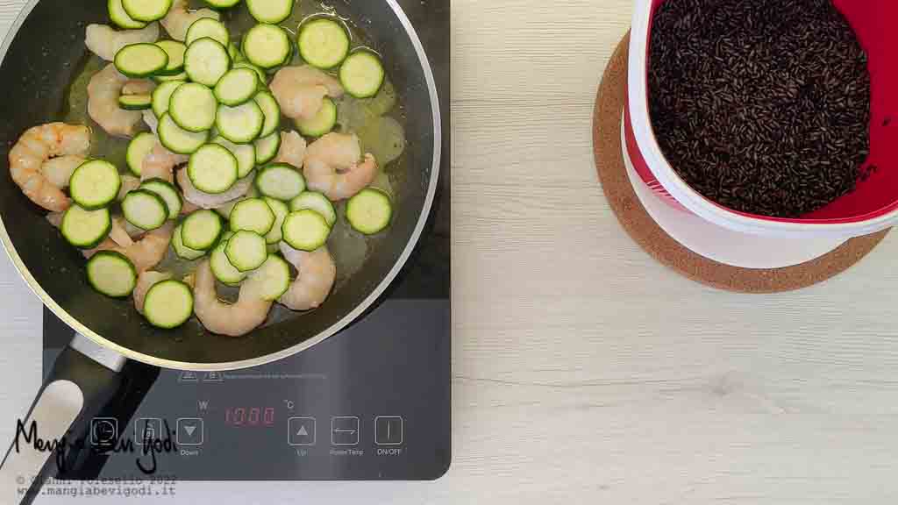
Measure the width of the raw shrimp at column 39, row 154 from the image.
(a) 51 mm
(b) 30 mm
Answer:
a
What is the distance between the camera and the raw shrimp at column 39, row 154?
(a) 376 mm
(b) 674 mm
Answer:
b
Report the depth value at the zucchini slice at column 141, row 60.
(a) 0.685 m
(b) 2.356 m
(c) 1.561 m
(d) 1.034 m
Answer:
a
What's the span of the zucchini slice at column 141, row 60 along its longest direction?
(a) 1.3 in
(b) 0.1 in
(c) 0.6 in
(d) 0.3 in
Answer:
a
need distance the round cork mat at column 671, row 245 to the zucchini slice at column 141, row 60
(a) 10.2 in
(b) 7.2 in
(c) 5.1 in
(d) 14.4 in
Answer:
d
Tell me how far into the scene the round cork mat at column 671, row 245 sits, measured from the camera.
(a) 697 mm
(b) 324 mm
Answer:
a
